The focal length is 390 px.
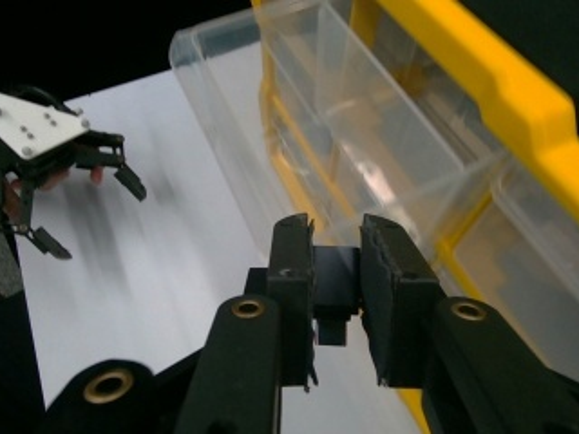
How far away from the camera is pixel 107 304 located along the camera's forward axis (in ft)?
1.366

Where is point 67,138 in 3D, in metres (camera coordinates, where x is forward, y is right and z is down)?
(0.343, -0.193, -0.069)

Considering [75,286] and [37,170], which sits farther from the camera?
[75,286]

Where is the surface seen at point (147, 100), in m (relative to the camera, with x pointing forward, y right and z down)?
(0.562, -0.203, -0.167)

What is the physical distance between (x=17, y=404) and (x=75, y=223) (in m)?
0.205

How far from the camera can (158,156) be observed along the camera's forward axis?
1.680ft

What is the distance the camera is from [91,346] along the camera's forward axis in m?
0.396

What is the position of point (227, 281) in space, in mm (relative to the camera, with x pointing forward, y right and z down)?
(430, -68, 70)

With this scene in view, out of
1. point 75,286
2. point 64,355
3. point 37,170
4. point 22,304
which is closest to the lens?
point 37,170

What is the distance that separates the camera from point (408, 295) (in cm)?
7.4

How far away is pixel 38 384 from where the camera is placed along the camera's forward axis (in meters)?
0.440

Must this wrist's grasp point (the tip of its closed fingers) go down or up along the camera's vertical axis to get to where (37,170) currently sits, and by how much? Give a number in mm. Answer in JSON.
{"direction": "up", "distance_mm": 51}

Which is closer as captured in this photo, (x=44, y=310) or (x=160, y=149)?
(x=44, y=310)

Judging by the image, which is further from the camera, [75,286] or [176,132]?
[176,132]

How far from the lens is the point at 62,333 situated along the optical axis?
1.318ft

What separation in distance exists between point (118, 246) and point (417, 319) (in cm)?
43.4

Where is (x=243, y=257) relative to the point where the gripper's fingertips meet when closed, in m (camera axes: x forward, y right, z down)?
(0.331, -0.062, 0.037)

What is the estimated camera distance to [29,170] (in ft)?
1.182

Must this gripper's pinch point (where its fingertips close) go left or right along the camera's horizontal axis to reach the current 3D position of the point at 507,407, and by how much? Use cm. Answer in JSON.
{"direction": "right", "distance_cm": 1.7}

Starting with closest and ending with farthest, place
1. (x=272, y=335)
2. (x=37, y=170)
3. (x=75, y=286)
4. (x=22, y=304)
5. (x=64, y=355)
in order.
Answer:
(x=272, y=335) → (x=37, y=170) → (x=64, y=355) → (x=75, y=286) → (x=22, y=304)

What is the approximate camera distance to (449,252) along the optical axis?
215 millimetres

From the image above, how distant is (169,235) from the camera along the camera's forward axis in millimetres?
457

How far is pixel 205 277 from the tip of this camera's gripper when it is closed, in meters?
0.340

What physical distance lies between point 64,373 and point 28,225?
0.487 feet

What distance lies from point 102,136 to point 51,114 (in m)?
0.072

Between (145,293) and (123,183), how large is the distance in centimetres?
12.1

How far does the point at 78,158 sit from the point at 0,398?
279mm
